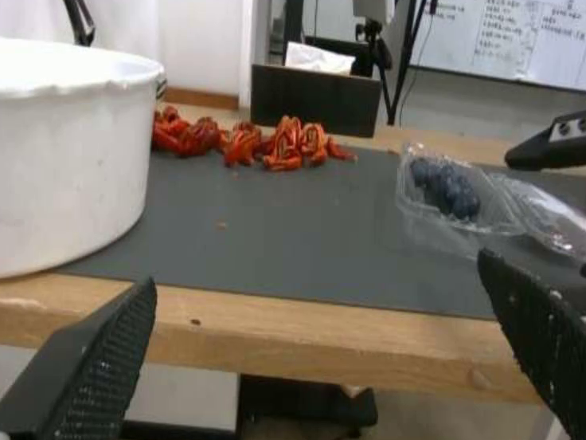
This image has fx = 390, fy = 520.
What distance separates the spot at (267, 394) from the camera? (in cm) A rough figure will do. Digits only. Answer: 125
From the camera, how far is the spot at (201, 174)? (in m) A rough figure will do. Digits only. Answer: 0.43
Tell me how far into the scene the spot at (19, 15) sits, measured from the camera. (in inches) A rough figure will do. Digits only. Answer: 31
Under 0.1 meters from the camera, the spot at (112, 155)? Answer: No.
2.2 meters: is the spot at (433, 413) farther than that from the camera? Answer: No.
